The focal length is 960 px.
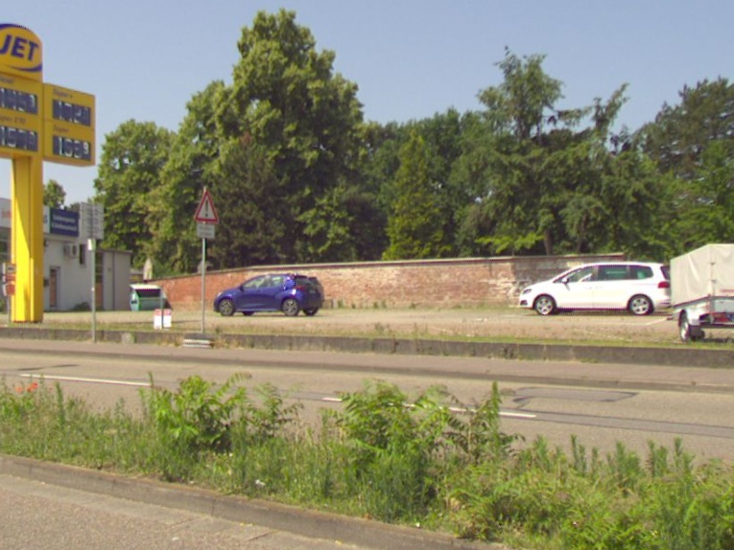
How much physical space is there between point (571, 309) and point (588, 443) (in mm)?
22884

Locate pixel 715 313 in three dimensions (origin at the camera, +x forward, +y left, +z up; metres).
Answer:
(16.45, -5.70, -0.62)

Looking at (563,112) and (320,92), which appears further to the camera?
(320,92)

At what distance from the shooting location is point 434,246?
55728 millimetres

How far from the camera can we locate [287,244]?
61838mm

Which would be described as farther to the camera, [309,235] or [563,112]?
[309,235]

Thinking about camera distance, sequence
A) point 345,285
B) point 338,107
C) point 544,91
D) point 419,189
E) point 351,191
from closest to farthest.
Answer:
point 544,91, point 345,285, point 419,189, point 338,107, point 351,191

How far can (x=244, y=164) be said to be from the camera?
5235 cm

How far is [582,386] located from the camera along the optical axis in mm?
14002

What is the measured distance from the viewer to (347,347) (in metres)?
19.3

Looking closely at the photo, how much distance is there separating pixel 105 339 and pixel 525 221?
73.6 ft

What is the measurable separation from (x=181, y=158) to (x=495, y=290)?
118 ft

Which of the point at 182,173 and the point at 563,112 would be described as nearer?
the point at 563,112

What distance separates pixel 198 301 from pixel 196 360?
37.6 metres

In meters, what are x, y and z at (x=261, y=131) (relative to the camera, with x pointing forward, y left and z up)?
(57.61, 6.47, 8.46)

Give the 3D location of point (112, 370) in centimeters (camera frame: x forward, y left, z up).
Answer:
(1704, 463, -168)

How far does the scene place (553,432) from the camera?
9440 mm

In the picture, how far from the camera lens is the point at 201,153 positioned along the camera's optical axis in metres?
71.9

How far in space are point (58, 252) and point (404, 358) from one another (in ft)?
95.0

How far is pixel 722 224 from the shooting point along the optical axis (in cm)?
7046

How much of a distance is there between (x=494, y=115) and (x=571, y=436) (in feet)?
109

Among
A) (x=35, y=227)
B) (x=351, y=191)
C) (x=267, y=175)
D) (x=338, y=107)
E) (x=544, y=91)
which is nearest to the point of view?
(x=35, y=227)

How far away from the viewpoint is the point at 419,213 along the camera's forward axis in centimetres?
5491
